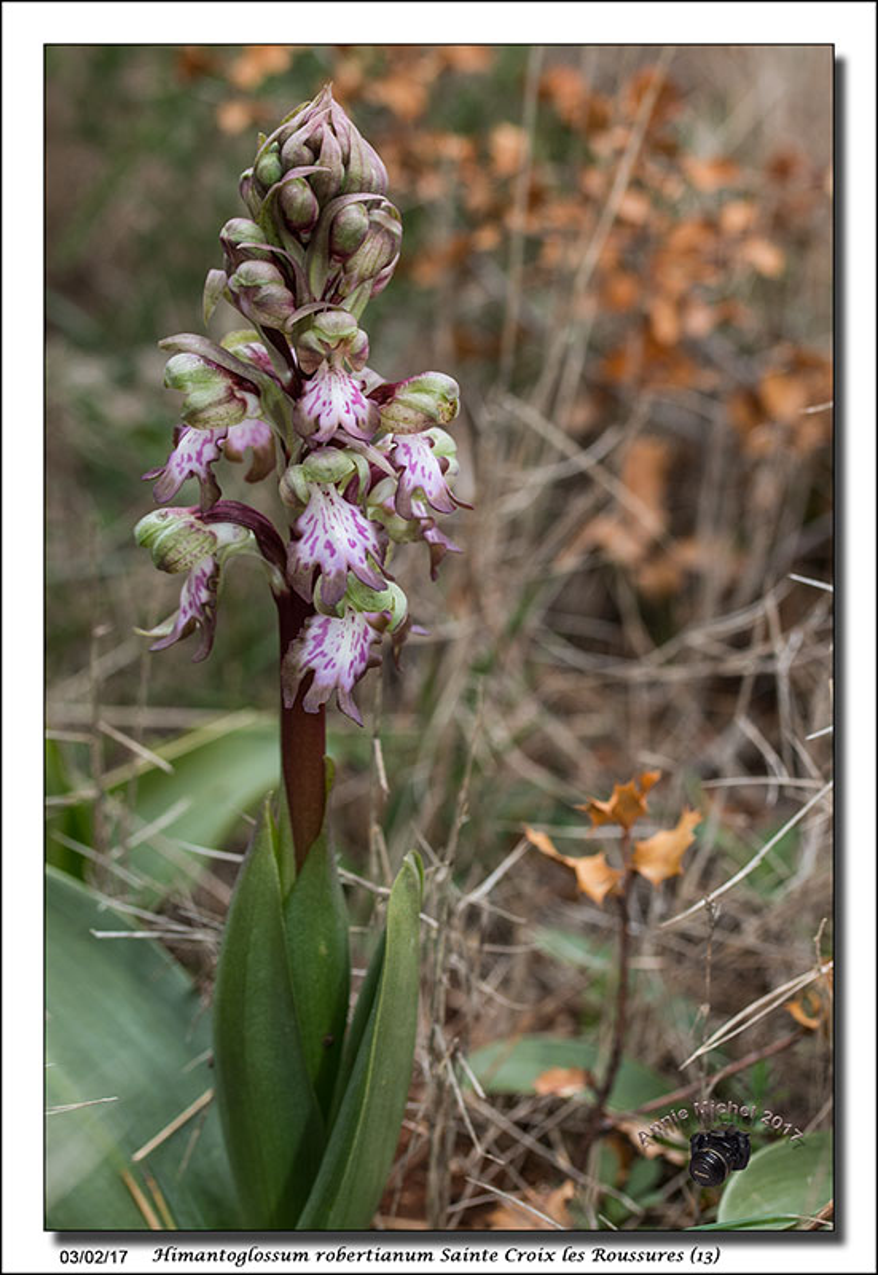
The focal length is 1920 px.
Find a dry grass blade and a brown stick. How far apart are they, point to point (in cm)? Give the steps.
Dry grass blade: at (751, 863), depth ≈ 55.0 cm
Brown stick: at (620, 1012), depth ≈ 57.1 cm
Offset across the image ≈ 5.9 cm
Depth offset = 57.1 - 55.0 = 2.1 cm
Distance = √(offset across the image² + depth offset²) = √(5.9² + 2.1²) = 6.3 cm
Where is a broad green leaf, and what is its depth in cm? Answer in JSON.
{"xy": [262, 1051], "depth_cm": 49.4}
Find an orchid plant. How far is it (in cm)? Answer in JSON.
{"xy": [327, 646], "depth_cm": 46.5}
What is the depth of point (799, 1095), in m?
0.618
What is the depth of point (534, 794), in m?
0.790
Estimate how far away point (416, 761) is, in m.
0.762
